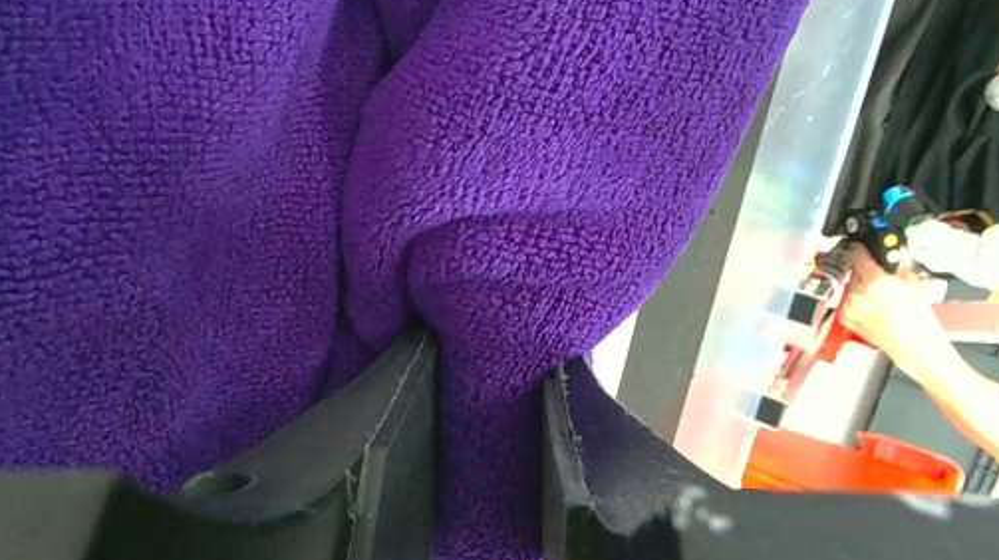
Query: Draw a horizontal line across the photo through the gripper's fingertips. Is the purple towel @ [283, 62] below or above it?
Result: above
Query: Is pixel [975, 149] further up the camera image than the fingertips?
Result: yes
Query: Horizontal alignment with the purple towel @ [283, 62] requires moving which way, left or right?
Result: left
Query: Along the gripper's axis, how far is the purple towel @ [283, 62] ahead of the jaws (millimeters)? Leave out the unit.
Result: 7
